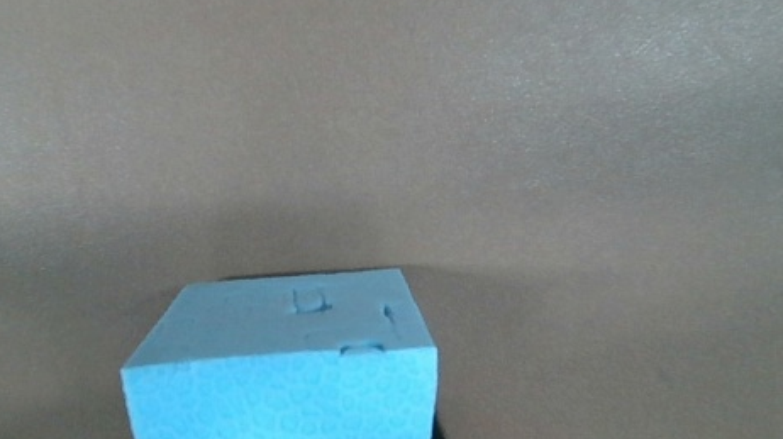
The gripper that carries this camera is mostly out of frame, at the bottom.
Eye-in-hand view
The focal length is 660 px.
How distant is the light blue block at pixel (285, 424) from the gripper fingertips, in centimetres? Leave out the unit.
4.5
